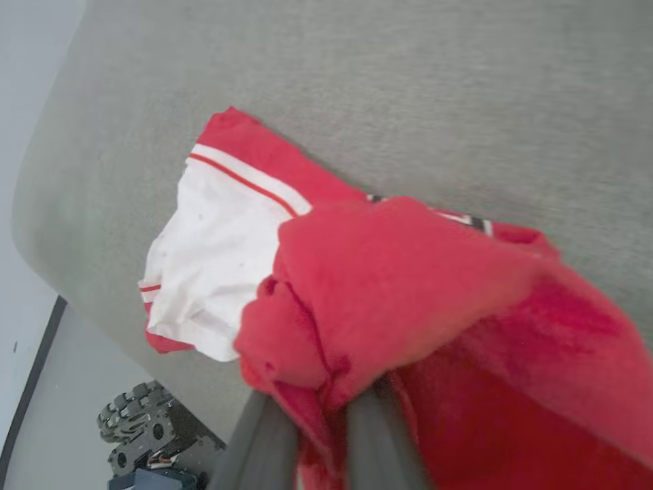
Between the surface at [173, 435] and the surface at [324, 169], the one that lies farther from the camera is the surface at [173, 435].
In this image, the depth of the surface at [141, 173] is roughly 0.31 m.
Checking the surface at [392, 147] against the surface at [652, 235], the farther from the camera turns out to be the surface at [392, 147].
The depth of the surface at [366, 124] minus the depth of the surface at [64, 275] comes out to -0.17 m.
